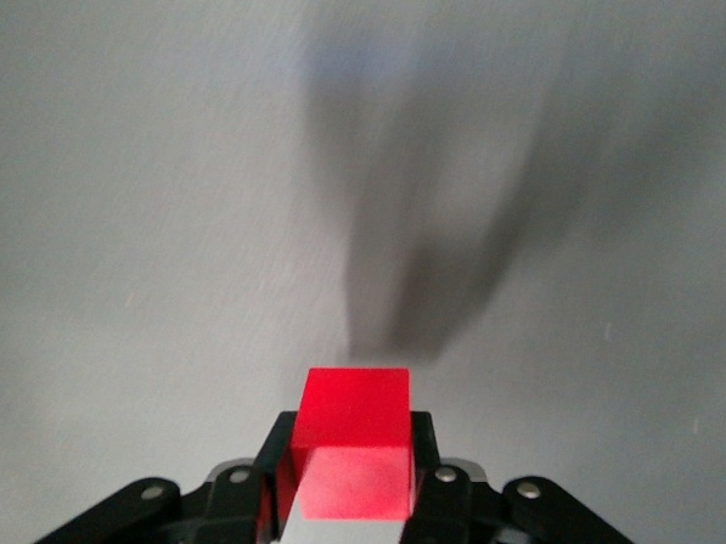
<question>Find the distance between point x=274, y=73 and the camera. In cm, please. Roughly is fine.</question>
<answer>14 cm</answer>
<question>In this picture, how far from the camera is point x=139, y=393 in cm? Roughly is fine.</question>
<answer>21 cm</answer>
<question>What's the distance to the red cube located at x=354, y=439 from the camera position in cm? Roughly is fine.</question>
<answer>13 cm</answer>
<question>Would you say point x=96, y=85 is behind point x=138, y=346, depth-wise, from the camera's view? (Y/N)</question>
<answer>N</answer>
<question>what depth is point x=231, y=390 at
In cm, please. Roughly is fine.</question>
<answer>21 cm</answer>
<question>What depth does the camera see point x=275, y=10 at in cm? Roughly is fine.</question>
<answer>13 cm</answer>
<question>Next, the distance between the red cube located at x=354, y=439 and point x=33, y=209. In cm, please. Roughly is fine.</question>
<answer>14 cm</answer>
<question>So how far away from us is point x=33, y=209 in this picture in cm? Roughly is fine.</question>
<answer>17 cm</answer>
